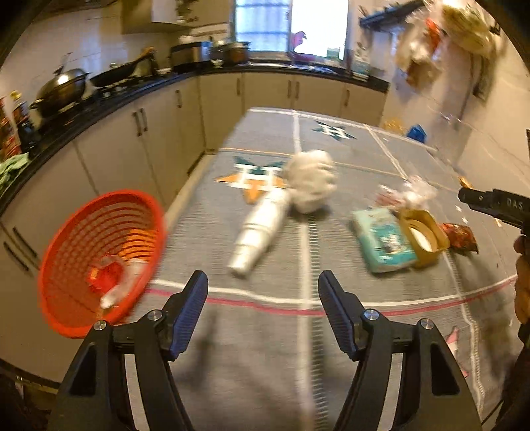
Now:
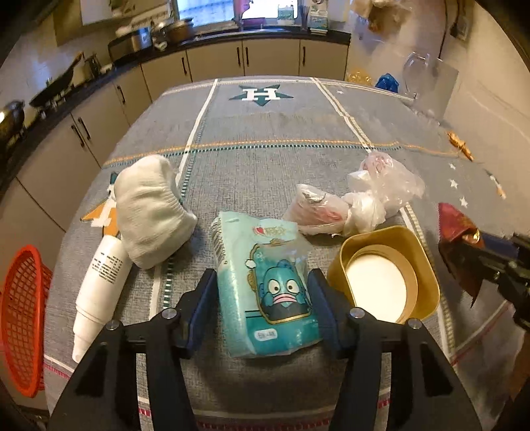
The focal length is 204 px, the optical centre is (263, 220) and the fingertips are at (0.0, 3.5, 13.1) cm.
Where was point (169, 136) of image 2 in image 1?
[278, 145]
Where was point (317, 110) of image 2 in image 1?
[373, 150]
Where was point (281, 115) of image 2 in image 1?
[353, 149]
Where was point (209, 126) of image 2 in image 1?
[307, 145]
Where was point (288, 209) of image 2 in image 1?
[372, 197]
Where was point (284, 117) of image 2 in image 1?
[355, 151]
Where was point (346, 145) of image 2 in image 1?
[393, 175]
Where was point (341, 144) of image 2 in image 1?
[390, 174]
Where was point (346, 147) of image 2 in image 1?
[393, 176]
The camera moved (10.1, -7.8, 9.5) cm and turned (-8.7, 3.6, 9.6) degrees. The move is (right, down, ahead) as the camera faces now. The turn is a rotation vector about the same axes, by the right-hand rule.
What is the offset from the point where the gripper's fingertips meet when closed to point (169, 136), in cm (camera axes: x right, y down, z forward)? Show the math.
Same point in image 1: (278, 145)
Lens distortion: too large to triangulate
Depth by eye: about 22.9 cm
Right of the camera: about -12.2 cm
Down from the camera: about -10.9 cm
Offset = (right, down, depth) - fingertips = (-12.2, -10.9, 22.9) - (0.0, 3.5, 13.1) = (-12.2, -14.4, 9.8) cm
If I closed now, would that point be between the fingertips? no
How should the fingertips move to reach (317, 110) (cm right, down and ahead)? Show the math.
Same point in image 1: (373, 150)
Lens distortion: too large to triangulate
Depth by eye: about 26.3 cm
Right of the camera: about 7.9 cm
Down from the camera: about -16.3 cm
Offset = (right, down, depth) - fingertips = (7.9, -16.3, 26.3) - (0.0, 3.5, 13.1) = (7.9, -19.8, 13.2) cm
If I closed now, would that point be between the fingertips? no
